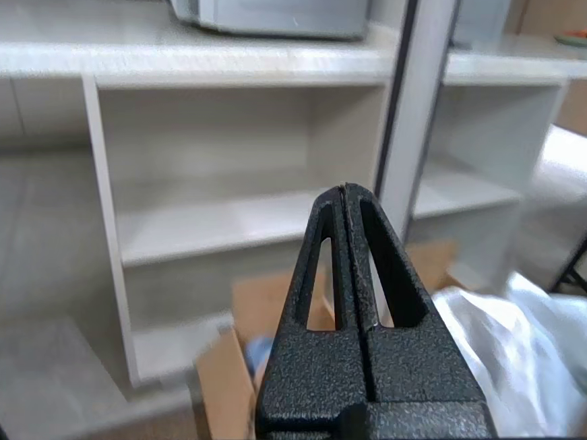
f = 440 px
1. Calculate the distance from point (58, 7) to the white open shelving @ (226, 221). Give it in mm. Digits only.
611
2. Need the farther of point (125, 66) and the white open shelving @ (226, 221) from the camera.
white open shelving @ (226, 221)
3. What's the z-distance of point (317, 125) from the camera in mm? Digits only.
1218
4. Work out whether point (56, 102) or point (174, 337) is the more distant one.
point (56, 102)
